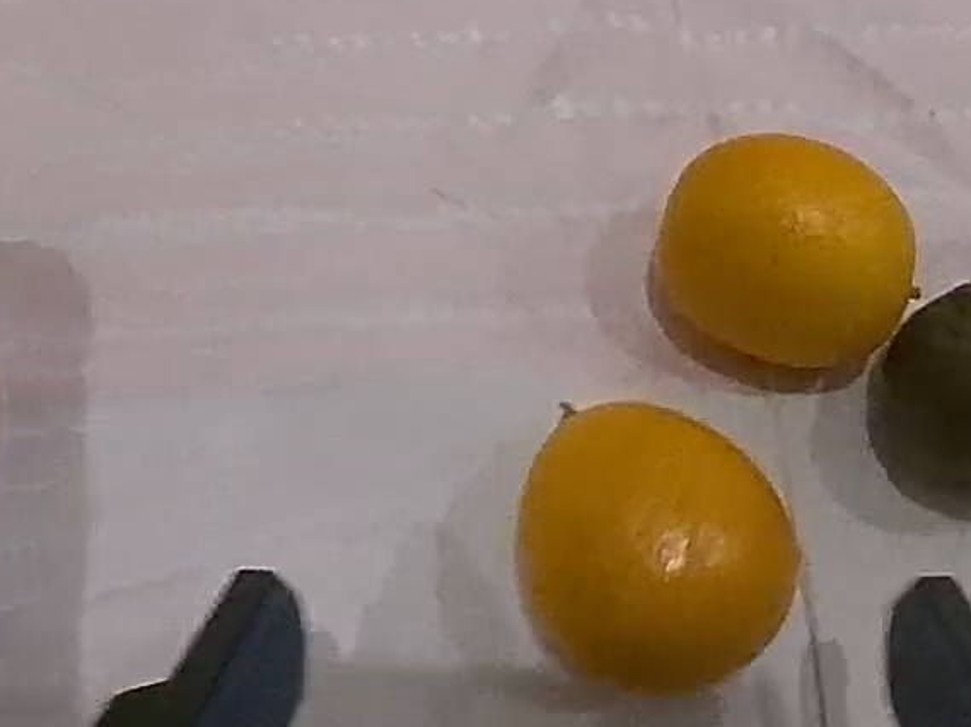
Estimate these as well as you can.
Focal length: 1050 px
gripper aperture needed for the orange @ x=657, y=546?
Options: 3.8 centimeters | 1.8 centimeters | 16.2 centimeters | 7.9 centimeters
3.8 centimeters
